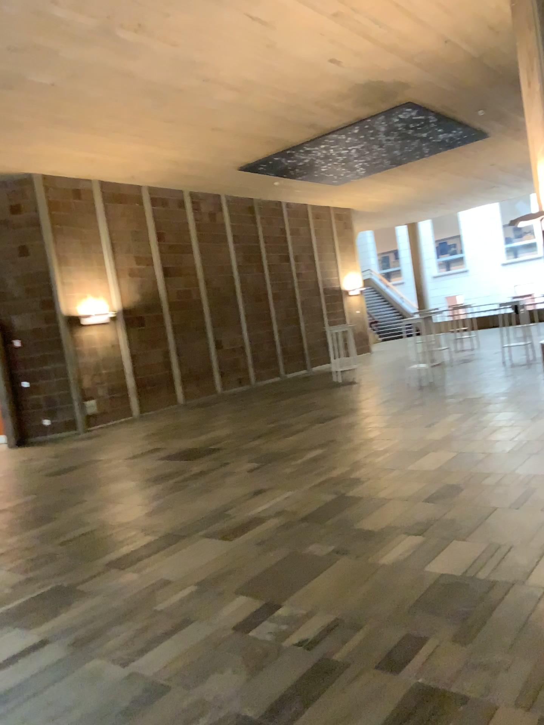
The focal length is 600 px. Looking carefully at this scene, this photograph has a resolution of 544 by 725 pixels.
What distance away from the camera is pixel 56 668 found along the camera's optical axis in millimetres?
2826

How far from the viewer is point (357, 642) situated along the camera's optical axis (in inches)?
104

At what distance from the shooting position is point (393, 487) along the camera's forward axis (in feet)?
15.7

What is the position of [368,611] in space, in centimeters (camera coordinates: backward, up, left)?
(-291, -122, -46)

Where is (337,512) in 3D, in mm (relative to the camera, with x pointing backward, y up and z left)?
(-4410, -1117, -470)

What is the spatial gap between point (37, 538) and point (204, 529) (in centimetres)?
145

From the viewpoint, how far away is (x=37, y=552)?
14.9 ft

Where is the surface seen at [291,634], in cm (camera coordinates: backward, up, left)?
(-281, -128, -9)

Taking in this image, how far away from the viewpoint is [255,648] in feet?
8.98

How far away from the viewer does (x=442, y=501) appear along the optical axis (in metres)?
4.30

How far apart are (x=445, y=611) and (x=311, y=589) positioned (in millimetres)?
748

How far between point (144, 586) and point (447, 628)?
72.5 inches

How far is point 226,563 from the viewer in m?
3.79

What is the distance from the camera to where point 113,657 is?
112 inches

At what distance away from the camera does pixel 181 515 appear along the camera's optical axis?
4852 millimetres
